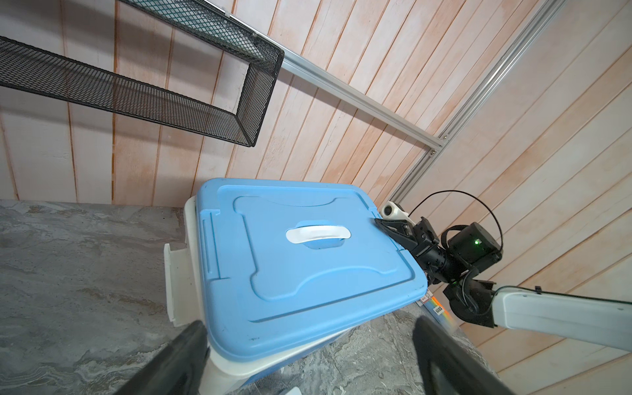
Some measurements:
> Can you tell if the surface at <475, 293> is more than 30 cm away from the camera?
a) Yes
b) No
a) Yes
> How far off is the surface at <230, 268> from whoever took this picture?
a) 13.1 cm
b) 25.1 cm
b) 25.1 cm
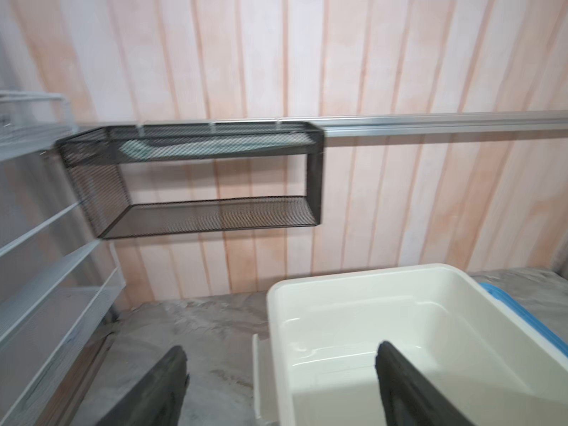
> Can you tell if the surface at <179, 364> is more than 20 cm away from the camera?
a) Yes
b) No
b) No
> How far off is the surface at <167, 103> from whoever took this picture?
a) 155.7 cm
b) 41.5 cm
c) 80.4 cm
b) 41.5 cm
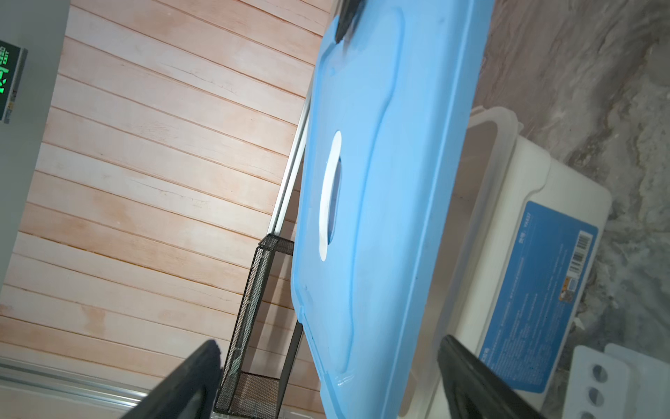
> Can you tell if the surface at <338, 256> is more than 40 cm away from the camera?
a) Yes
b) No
b) No
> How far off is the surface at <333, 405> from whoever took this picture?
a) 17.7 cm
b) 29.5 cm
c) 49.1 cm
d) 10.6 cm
a) 17.7 cm
